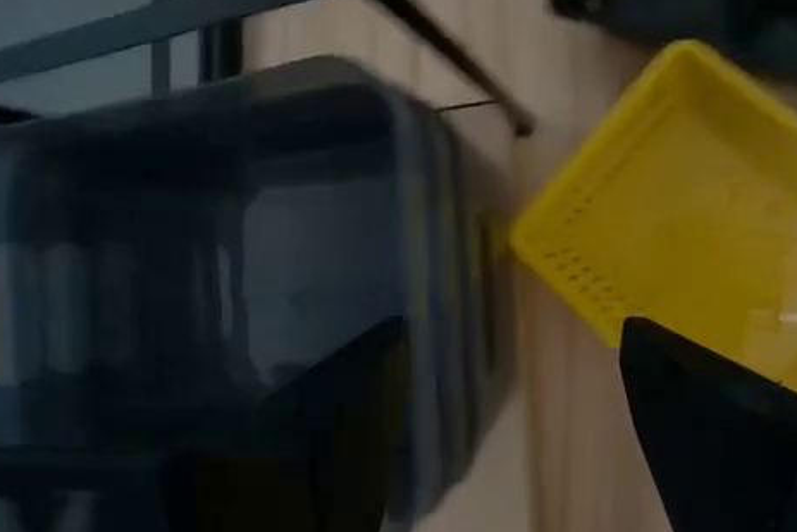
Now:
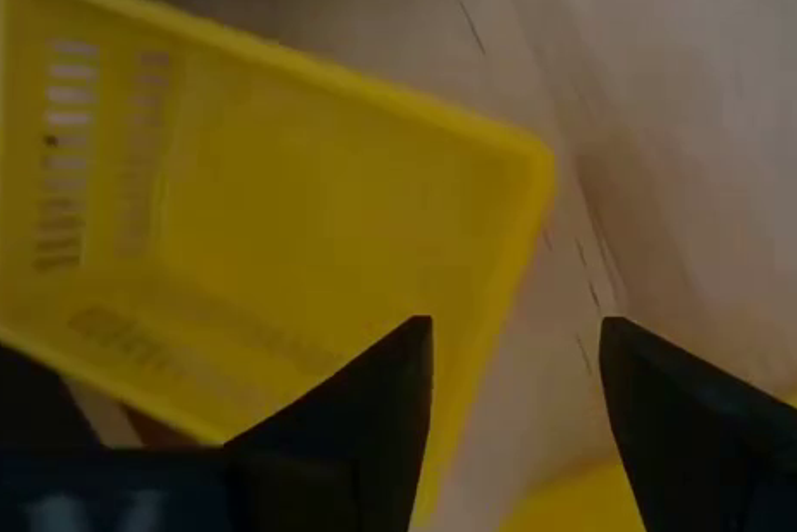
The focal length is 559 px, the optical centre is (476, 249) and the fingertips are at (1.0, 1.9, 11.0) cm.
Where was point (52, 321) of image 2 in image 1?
[543, 252]
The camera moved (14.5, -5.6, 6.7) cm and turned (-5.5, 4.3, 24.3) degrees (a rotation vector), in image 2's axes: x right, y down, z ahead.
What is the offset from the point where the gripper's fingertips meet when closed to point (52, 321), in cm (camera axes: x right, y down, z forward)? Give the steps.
Match in image 1: (543, 252)
Lens distortion: small
With the camera's turn undone = (543, 252) rotated by (5.5, -4.3, -24.3) degrees = (486, 181)
Disparity in x = 486 - 52 = 434 px
Pixels from centre = 486 - 476 = 10 px
Depth = (focal length × move right - pixels from centre × move ahead) / disparity = (559 × 14.5 - 10 × 6.7) / 434 = (8105.5 - 67) / 434 = 8038.5 / 434 = 18.5 cm
Right of the camera ≈ -14.2 cm
Down from the camera ≈ 2.4 cm
Offset = (right, down, depth) - fingertips = (-14.2, 2.4, 18.5) - (1.0, 1.9, 11.0) = (-15.2, 0.5, 7.5) cm
Between the fingers? no
